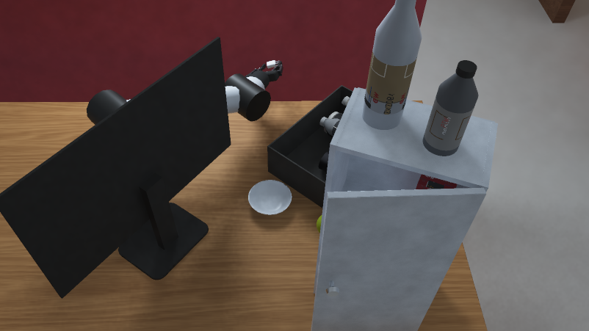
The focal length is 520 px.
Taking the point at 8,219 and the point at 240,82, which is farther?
the point at 240,82

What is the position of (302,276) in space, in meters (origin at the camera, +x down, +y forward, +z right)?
(0.306, 1.418, 0.021)

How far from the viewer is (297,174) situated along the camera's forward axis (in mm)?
1550

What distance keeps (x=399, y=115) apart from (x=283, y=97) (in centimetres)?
129.1

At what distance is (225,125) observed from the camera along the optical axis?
1468 mm

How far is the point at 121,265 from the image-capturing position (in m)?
1.43

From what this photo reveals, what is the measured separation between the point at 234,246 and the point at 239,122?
50.9cm

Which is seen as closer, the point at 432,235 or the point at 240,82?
the point at 432,235

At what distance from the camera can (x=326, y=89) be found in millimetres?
2179

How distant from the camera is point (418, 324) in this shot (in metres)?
1.28

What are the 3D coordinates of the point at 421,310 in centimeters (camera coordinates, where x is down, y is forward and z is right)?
(34.2, 121.5, 29.9)

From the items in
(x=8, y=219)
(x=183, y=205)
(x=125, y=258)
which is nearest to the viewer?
(x=8, y=219)

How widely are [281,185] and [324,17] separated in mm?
706

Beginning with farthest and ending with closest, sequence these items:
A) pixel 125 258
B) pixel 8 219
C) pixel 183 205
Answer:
pixel 183 205, pixel 125 258, pixel 8 219

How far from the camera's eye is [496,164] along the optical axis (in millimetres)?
2774

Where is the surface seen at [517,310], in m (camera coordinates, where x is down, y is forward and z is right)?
(0.626, 2.224, 0.964)

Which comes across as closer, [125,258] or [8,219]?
[8,219]

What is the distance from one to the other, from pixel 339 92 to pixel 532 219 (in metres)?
1.38

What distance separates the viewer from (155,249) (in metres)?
1.45

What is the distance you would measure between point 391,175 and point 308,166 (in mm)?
514

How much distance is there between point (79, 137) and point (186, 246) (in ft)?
1.75

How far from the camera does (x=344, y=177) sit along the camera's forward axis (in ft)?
3.96

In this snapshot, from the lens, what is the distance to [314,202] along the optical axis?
1.58m
